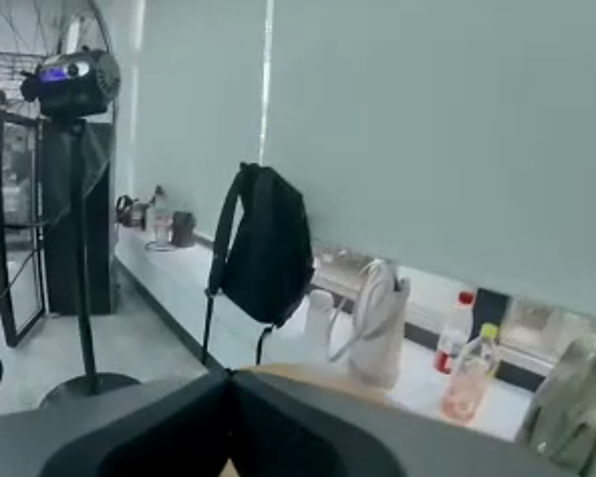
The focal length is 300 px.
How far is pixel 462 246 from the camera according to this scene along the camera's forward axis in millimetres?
699

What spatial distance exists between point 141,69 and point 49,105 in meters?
1.913

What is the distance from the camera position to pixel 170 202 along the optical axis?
1766 mm

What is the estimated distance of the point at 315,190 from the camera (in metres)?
0.984

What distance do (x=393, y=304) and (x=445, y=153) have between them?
380mm

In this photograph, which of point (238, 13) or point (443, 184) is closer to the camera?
point (443, 184)

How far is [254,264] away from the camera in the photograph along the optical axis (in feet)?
2.697

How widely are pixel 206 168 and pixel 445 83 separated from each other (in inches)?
44.04

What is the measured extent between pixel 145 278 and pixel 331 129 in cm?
138.4

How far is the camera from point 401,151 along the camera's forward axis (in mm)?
777

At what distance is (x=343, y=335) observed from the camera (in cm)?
90.5

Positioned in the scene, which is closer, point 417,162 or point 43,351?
point 417,162

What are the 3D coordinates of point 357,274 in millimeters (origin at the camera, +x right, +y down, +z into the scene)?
(186, 113, 959)

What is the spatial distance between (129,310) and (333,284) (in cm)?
125.7

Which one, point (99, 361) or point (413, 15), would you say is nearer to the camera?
point (413, 15)

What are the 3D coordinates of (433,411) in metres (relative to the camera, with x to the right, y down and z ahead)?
(0.298, 0.363, 0.595)

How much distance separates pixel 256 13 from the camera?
1075mm

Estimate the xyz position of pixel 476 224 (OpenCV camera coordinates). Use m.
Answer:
(0.410, -0.029, 0.673)

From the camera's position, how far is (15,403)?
0.722 meters

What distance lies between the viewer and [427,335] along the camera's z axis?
2.829ft

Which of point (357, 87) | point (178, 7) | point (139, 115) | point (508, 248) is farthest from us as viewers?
point (139, 115)

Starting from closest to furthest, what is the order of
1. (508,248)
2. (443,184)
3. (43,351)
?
1. (508,248)
2. (443,184)
3. (43,351)

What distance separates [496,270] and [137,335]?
1.492 m
